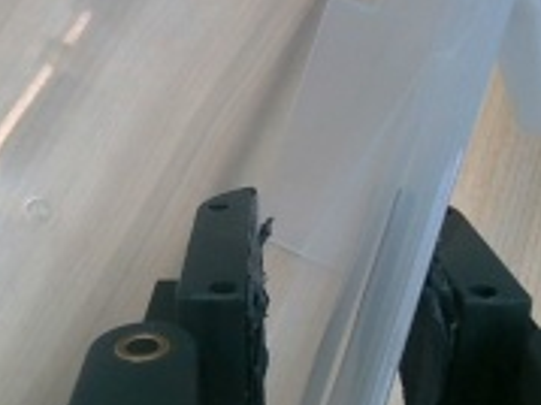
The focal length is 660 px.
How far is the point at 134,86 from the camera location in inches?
7.73

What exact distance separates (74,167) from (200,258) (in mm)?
102

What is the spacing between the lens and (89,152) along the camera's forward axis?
0.18m

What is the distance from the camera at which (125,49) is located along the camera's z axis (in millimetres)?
201

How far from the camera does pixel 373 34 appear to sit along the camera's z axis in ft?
0.29

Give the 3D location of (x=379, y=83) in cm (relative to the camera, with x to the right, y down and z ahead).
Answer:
(1.6, -1.7, 9.6)

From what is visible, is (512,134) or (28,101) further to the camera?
(512,134)

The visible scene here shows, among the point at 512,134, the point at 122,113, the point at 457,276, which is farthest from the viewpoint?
the point at 512,134

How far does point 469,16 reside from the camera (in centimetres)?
8.8

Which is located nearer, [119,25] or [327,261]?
[327,261]

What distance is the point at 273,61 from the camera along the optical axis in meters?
0.21

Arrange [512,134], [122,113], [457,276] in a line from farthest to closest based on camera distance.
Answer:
[512,134]
[122,113]
[457,276]

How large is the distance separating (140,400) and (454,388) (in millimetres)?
40

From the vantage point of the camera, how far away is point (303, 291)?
17.8cm

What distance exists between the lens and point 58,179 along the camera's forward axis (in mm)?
180

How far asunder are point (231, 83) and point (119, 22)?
0.04 meters

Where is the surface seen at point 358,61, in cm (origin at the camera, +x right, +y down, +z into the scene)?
(1.2, -2.0, 9.4)

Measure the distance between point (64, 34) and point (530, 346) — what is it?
168 mm

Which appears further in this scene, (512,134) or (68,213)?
(512,134)

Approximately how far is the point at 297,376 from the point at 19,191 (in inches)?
3.50

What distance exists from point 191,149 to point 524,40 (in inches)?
4.01

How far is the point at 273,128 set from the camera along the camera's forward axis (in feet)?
0.65

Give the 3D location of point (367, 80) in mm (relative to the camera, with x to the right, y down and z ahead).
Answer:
(14, -17, 96)
